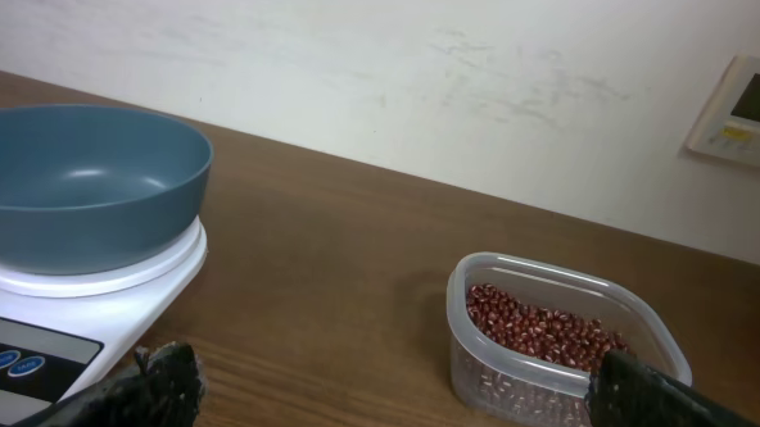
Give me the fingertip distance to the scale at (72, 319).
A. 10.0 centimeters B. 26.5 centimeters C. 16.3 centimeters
B. 26.5 centimeters
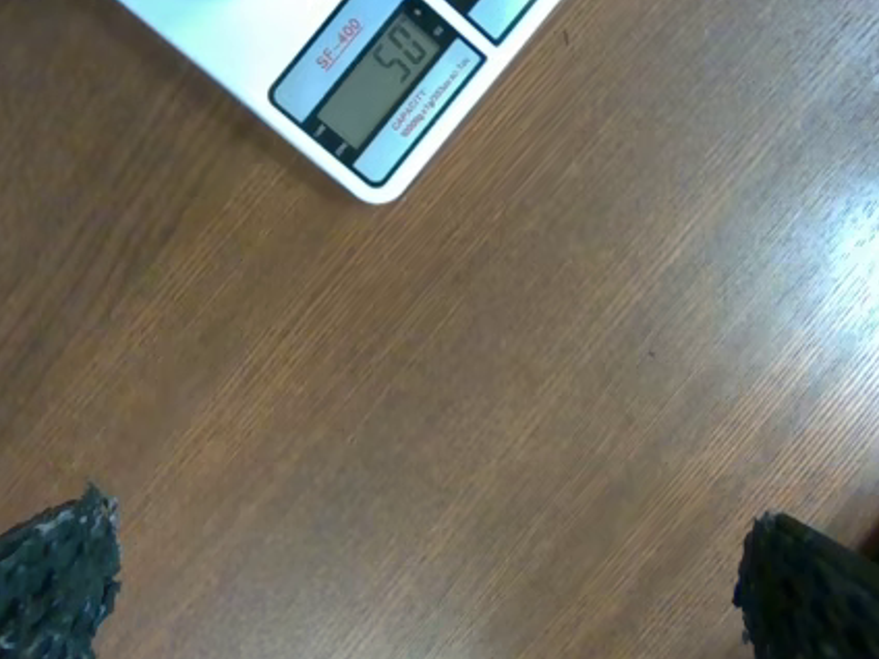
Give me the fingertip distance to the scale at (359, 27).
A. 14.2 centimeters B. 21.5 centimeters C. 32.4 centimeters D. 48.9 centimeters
B. 21.5 centimeters
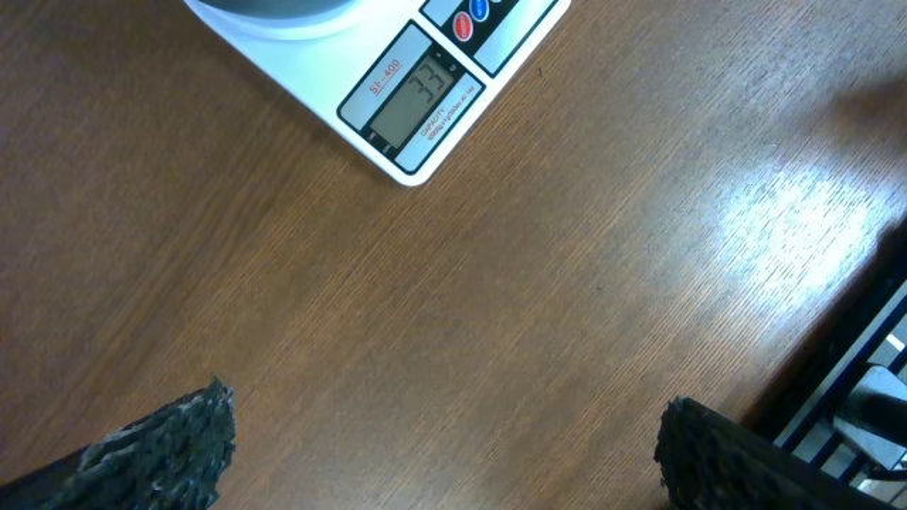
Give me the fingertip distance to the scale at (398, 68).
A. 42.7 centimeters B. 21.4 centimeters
B. 21.4 centimeters
